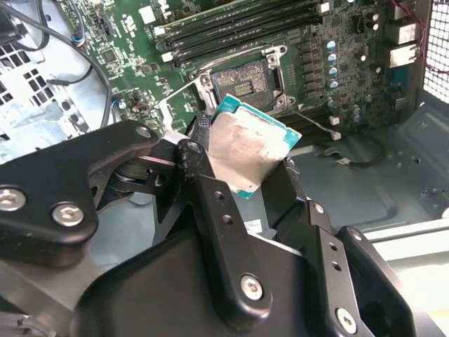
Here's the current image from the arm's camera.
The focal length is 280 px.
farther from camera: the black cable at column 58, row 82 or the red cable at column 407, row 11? Looks like the black cable.
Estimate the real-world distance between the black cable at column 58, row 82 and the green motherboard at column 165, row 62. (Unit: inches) Straight line: 4.8 inches.
